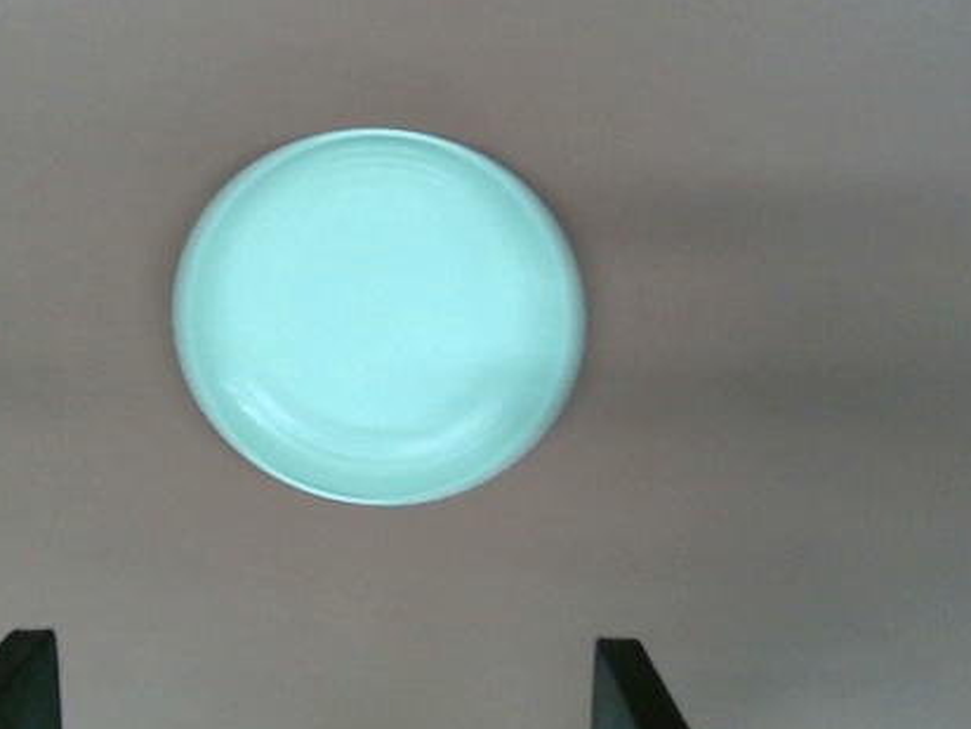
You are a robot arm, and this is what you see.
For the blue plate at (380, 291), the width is 203 mm.
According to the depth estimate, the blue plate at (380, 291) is 468 mm from the camera.
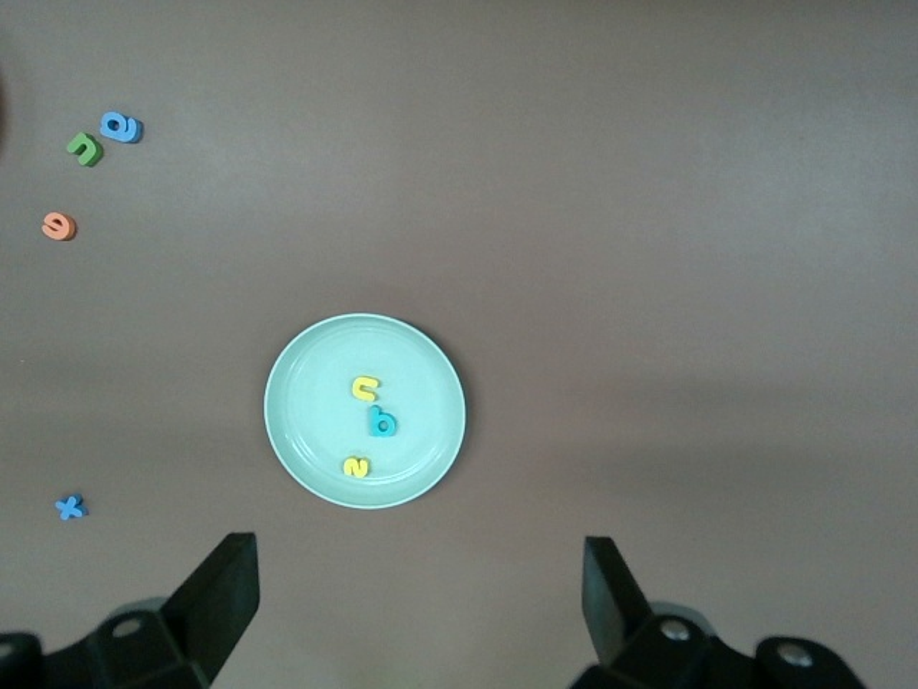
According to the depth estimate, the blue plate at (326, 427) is 569 mm from the camera.
